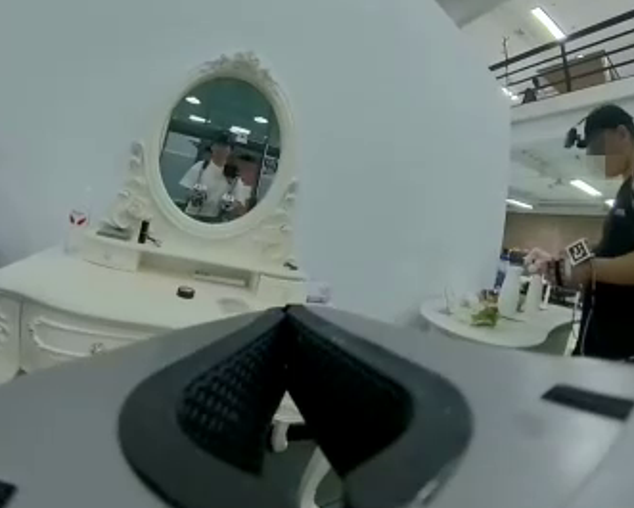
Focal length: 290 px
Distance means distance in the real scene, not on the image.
The distance separating the spot at pixel [121, 127] and the spot at pixel [320, 277] is roughly eighty-nine centimetres.
The Euclidean distance from the spot at pixel [278, 83] to the spot at pixel [203, 292] measures seventy-five centimetres.
The scene depth at the spot at pixel [196, 219] is ninety-seven centimetres.
